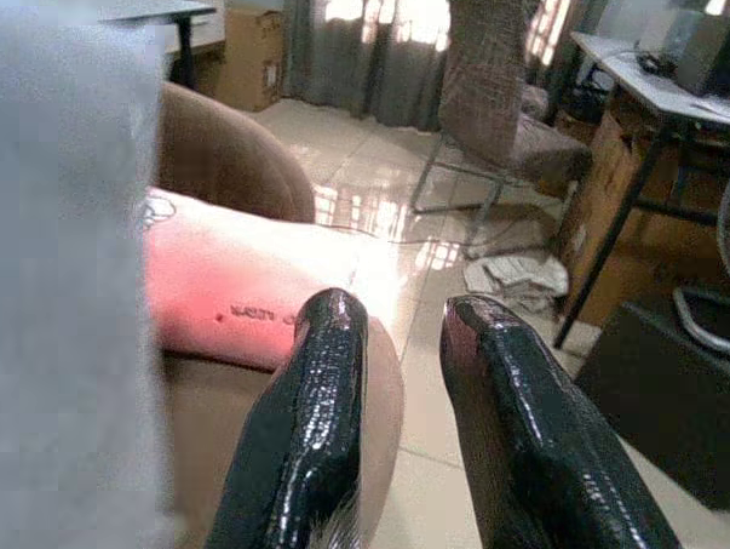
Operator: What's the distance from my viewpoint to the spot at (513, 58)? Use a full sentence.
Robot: The z-distance from the camera to the spot at (513, 58) is 1.29 m.
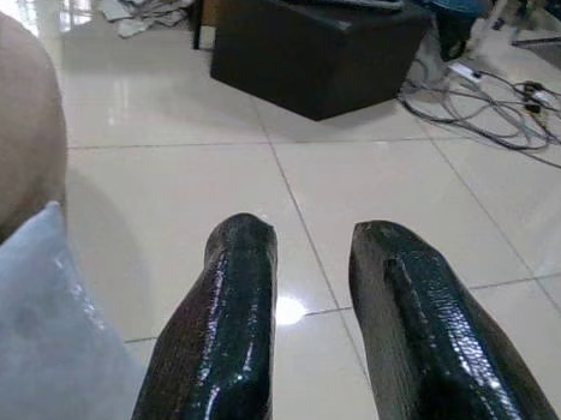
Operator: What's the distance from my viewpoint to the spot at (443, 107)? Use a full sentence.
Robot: The z-distance from the camera to the spot at (443, 107) is 1.55 m.
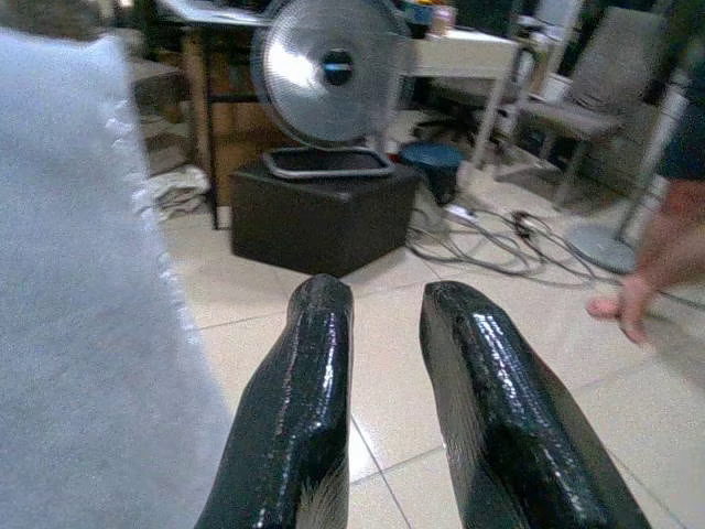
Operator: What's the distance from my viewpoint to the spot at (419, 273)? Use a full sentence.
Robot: The z-distance from the camera to the spot at (419, 273) is 1.42 m.
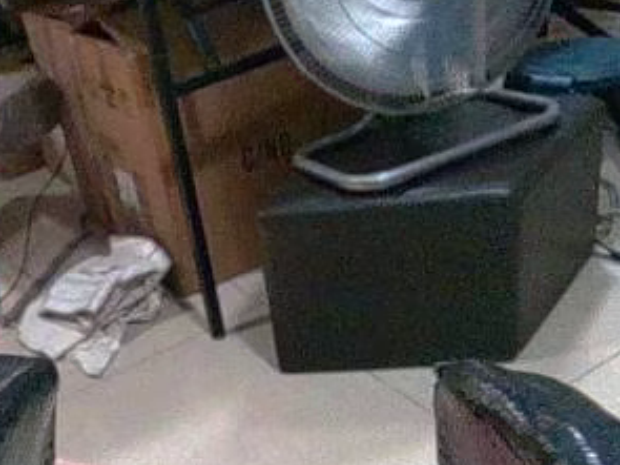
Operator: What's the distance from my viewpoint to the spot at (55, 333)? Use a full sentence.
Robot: The z-distance from the camera to the spot at (55, 333) is 1.48 m.
